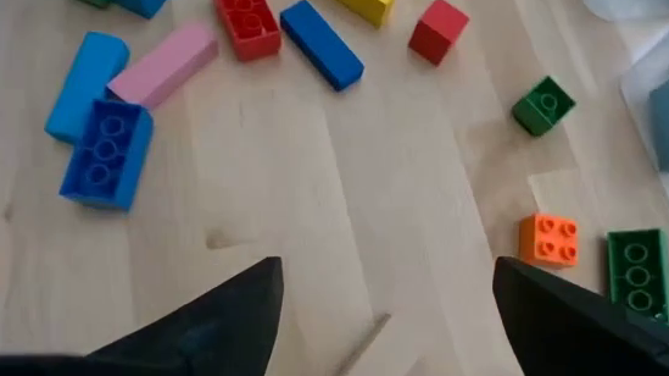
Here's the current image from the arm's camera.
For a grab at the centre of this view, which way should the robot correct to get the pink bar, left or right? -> Left.
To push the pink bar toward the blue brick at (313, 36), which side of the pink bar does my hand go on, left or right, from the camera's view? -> Left.
